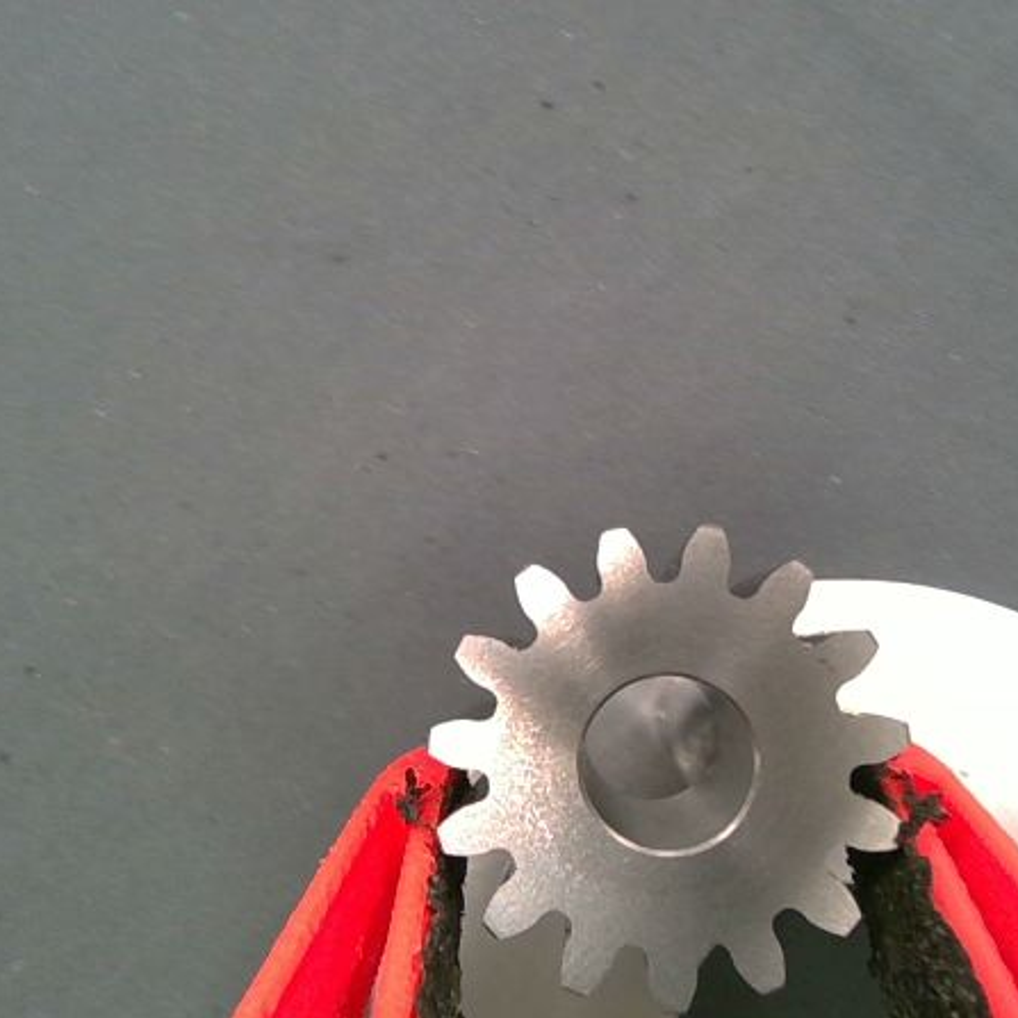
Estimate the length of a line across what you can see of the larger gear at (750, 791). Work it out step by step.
Physical size ≈ 3.6 cm
Edge pixels: (494, 711), (894, 837)
Size in the image = √((894 - 494)² + (837 - 711)²) = 419 px
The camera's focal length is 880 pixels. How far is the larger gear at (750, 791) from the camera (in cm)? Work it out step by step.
Depth = focal length · physical size / size in the image = 880 · 3.6 / 419 = 7.6 cm
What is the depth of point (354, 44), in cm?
13.6
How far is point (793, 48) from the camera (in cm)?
13.6
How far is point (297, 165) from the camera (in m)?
0.136
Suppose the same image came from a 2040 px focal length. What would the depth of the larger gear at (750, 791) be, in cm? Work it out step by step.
Depth = focal length · physical size / size in the image = 2040 · 3.6 / 419 = 17.5 cm
